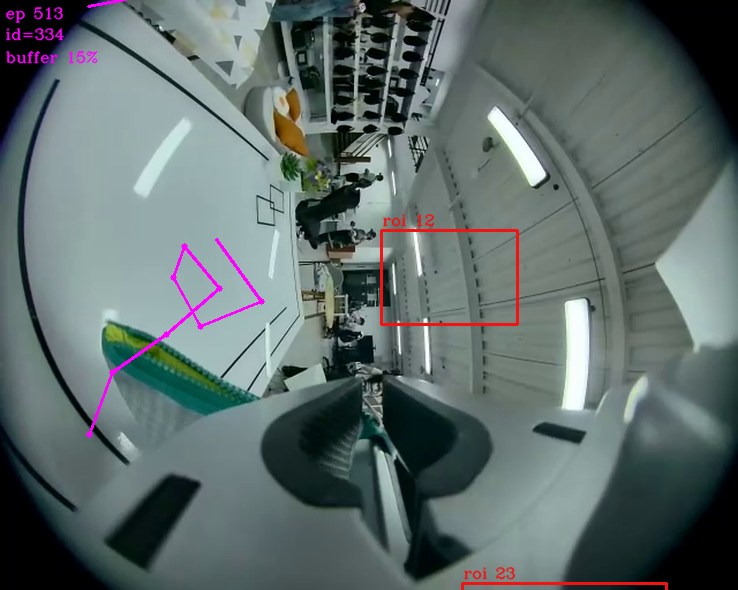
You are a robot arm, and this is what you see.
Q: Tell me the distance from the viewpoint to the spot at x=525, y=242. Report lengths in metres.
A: 1.55 m
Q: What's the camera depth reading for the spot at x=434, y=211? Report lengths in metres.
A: 3.72 m
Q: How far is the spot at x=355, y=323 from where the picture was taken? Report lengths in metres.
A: 4.68 m
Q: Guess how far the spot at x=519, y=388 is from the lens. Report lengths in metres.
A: 1.56 m
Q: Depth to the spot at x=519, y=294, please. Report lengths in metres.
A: 1.69 m
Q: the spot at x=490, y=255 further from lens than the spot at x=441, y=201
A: no
